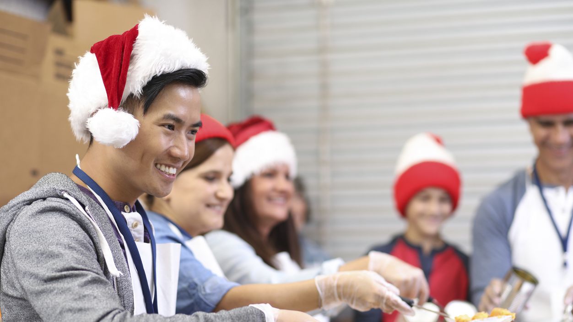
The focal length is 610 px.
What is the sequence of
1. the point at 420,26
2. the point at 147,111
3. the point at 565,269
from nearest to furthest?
the point at 147,111 < the point at 565,269 < the point at 420,26

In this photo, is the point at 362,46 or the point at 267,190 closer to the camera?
the point at 267,190

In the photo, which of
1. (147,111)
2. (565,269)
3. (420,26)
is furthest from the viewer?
(420,26)

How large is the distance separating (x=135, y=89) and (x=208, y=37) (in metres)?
2.17

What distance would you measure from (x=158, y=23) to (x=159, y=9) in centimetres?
189

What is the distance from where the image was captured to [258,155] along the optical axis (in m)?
2.88

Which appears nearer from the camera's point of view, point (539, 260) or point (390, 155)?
point (539, 260)

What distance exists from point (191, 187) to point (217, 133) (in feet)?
0.68

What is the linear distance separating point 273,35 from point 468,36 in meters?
1.18

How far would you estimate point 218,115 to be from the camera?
365 centimetres

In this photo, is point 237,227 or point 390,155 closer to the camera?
point 237,227

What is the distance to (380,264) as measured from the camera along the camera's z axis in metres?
2.03

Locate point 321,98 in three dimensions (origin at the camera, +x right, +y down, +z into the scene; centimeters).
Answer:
(22, -38, 377)

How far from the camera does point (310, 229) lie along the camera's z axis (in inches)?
150

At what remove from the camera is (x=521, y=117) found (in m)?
2.82

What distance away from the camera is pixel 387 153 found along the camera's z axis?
12.2ft

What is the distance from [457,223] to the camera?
362 centimetres

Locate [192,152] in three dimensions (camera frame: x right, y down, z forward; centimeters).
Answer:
(-22, -2, 146)

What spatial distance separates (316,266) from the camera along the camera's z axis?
3424 mm

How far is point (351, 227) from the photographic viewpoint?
3762 mm

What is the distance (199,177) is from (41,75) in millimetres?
765

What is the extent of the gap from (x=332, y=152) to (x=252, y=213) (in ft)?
3.32

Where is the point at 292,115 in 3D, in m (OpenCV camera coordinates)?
(0.04, -0.29, 3.82)
